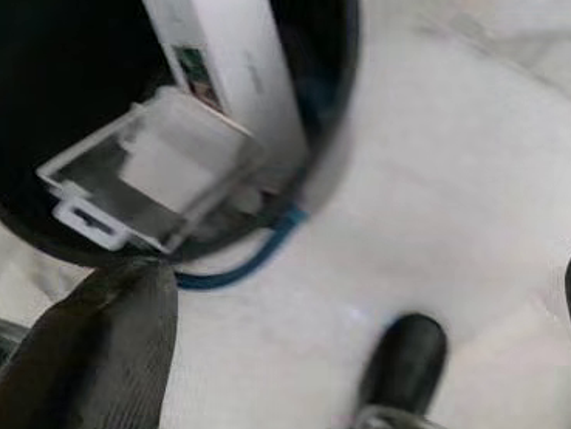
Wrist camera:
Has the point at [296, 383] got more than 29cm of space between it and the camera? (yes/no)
Yes.
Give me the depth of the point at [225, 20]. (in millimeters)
476mm.
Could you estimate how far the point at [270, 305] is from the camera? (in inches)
25.3in.
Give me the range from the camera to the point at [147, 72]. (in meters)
0.599m.
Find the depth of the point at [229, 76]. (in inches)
20.1in.
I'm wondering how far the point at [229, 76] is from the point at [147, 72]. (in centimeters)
12.4cm.
